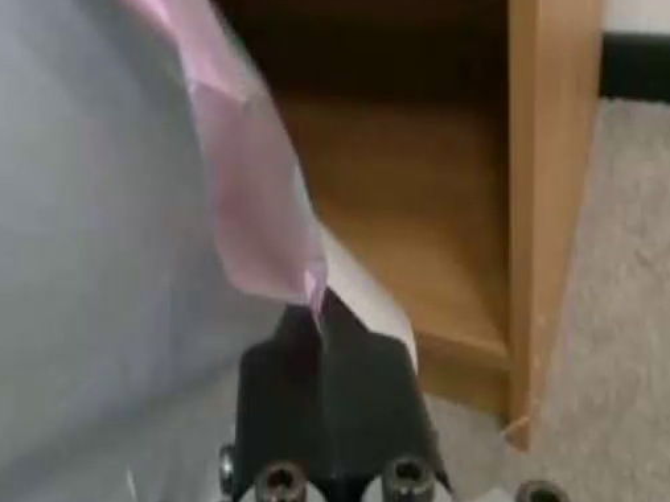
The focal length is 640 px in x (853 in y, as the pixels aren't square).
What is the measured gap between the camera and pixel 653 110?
0.674 m

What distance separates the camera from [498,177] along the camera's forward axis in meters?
0.544

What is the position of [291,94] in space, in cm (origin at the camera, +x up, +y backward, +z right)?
(12.0, -65.9, -4.7)

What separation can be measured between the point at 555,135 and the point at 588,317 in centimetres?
13.9

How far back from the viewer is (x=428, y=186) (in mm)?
551

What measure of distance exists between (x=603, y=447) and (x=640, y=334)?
90 millimetres

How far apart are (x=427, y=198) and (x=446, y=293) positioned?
81mm

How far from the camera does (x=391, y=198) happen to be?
54.9 centimetres

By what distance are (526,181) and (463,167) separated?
162 millimetres

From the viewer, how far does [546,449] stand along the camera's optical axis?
18.42 inches

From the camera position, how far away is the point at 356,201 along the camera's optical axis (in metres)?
0.554

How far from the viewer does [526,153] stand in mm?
386

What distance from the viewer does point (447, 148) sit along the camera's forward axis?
1.877 ft

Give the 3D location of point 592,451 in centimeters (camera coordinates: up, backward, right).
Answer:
(-10.5, -46.5, 17.7)
